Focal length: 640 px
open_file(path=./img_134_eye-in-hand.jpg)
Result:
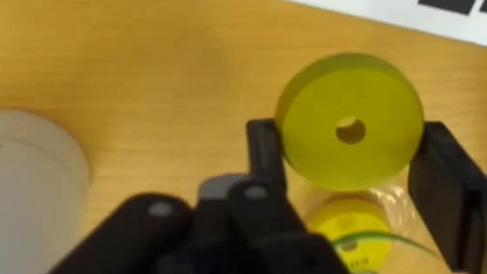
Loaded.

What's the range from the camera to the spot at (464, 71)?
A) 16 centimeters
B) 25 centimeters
B) 25 centimeters
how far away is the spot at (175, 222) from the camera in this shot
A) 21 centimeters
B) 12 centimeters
B) 12 centimeters
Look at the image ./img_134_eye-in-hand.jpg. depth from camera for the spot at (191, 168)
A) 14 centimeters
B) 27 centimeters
B) 27 centimeters
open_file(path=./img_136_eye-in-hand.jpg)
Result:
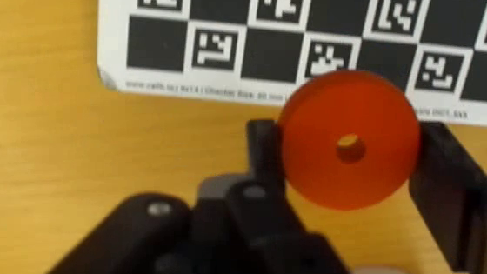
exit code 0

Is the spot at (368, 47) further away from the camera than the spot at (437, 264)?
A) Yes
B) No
B) No
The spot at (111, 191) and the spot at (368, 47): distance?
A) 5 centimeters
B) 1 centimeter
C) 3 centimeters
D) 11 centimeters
D) 11 centimeters
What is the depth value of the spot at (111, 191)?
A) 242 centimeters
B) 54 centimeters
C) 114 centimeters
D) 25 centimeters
D) 25 centimeters
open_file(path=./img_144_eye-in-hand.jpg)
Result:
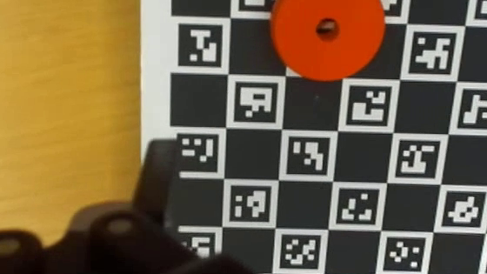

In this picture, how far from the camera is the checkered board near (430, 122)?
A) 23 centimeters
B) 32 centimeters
A) 23 centimeters
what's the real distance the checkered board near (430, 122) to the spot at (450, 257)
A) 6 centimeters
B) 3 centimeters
A) 6 centimeters
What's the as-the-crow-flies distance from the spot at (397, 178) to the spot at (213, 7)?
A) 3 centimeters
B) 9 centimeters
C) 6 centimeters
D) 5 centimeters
B) 9 centimeters
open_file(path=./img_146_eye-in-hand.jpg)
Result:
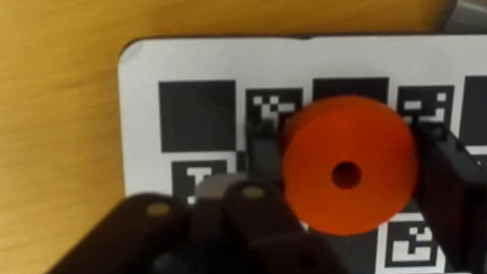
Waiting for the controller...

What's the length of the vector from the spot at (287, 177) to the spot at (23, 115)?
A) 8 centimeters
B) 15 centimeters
A) 8 centimeters
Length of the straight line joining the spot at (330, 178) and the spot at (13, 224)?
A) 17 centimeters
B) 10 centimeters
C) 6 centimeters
B) 10 centimeters
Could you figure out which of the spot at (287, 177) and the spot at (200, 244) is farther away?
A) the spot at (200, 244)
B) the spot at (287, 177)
B) the spot at (287, 177)
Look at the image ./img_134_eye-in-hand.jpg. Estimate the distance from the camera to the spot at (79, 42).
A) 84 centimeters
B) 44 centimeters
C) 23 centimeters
C) 23 centimeters
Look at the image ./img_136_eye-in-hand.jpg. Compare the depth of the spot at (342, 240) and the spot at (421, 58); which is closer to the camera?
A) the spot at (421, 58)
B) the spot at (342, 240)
A) the spot at (421, 58)
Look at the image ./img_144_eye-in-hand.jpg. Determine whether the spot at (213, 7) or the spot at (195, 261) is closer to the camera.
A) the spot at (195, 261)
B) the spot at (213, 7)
A) the spot at (195, 261)
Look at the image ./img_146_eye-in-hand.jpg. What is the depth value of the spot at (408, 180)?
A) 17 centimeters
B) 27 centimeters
A) 17 centimeters
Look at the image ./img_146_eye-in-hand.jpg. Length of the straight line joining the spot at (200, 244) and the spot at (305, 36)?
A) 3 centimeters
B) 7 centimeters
B) 7 centimeters
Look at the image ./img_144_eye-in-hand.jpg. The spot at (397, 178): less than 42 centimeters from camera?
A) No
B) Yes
B) Yes
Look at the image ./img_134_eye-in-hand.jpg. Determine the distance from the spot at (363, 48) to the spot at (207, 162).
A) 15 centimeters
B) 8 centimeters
B) 8 centimeters
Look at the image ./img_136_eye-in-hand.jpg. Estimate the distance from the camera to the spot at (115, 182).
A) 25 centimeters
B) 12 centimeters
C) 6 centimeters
A) 25 centimeters
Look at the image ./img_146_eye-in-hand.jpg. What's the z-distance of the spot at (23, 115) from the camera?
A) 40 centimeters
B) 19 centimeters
B) 19 centimeters
